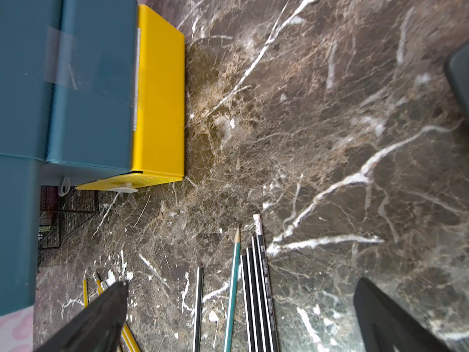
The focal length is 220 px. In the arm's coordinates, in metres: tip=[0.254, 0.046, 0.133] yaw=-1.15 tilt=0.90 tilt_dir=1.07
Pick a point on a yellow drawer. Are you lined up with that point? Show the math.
Yellow drawer: at (158, 97)
Going straight down, the gripper lands at: (326, 257)
Error right in the image ≈ -0.174 m
Error up in the image ≈ 0.169 m
Image right, in the arm's axes = (cos(yaw), sin(yaw)) = (cos(-1.15), sin(-1.15)) = (0.408, -0.913)
Image up, in the arm's axes = (-sin(yaw), cos(yaw)) = (0.913, 0.408)
Move = error right * image right + error up * image up = -0.174 * (0.408, -0.913) + 0.169 * (0.913, 0.408) = (0.083, 0.228) m
Goal = tip + move = (0.254, 0.046) + (0.083, 0.228) = (0.337, 0.274) m
Length of the move = sqrt(0.083^2 + 0.228^2) = 0.243 m
Lined up (within 0.02 m)? 0.243 >= 0.02, so no
